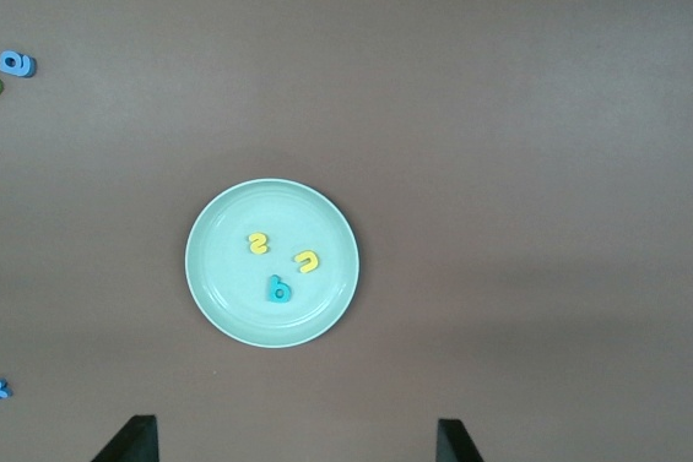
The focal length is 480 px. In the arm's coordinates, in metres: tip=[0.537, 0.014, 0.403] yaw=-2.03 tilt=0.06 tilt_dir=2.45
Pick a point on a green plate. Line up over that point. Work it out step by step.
Green plate: pixel (220, 256)
Where the gripper would land: (325, 248)
Gap right in the image ~ -0.123 m
Gap up in the image ~ -0.008 m
Image right, in the arm's axes = (cos(yaw), sin(yaw)) = (cos(-2.03), sin(-2.03)) = (-0.443, -0.896)
Image up, in the arm's axes = (-sin(yaw), cos(yaw)) = (0.896, -0.443)
Move = gap right * image right + gap up * image up = -0.123 * (-0.443, -0.896) + (-0.008) * (0.896, -0.443) = (0.047, 0.114) m
Goal = tip + move = (0.537, 0.014) + (0.047, 0.114) = (0.584, 0.128) m
Length of the move = sqrt(0.047**2 + 0.114**2) = 0.123 m
Lined up before the move (within 0.02 m)? 0.123 >= 0.02, so no
